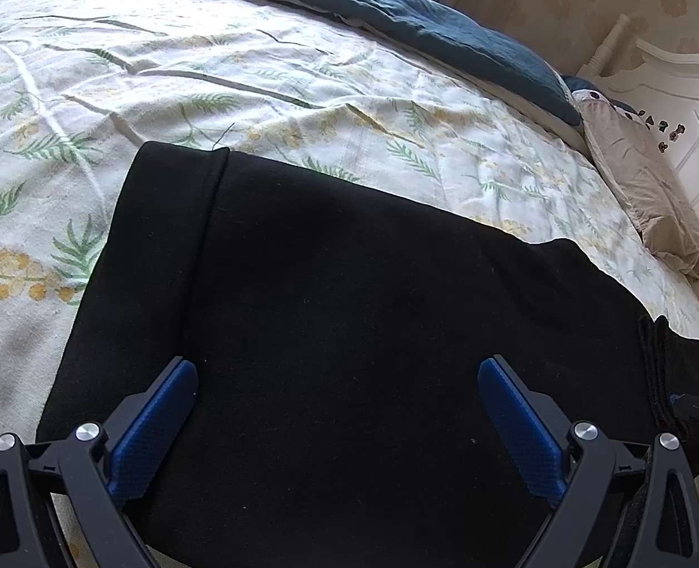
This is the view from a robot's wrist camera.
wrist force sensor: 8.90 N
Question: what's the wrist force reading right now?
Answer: The wrist force sensor reads 8.90 N.

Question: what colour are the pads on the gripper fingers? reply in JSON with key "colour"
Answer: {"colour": "blue"}

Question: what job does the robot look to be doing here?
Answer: It looks to be handling or folding a garment laid out on a bed.

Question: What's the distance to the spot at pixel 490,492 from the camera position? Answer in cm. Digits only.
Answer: 10.3

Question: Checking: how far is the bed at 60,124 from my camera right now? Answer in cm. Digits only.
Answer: 13.1

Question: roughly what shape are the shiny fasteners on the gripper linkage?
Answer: They're round.

